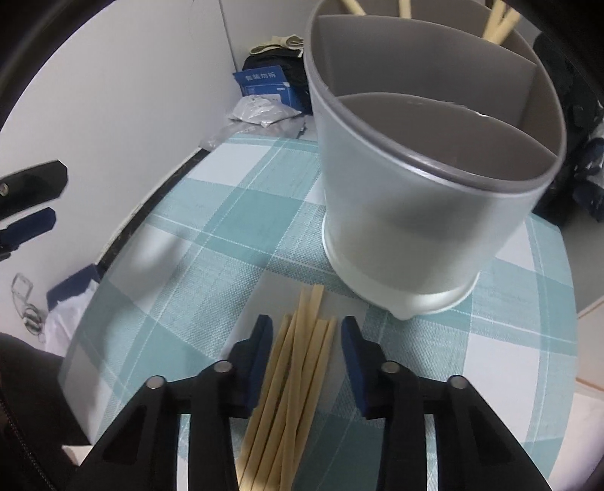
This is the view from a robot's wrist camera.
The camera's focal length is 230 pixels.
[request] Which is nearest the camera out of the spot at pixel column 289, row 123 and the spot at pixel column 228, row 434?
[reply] the spot at pixel column 228, row 434
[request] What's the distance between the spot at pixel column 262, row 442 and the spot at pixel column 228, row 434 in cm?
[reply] 6.6 cm
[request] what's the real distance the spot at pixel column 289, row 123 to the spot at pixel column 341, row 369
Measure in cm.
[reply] 107.2 cm
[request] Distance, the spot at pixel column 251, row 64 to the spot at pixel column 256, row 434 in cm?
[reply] 133.1 cm
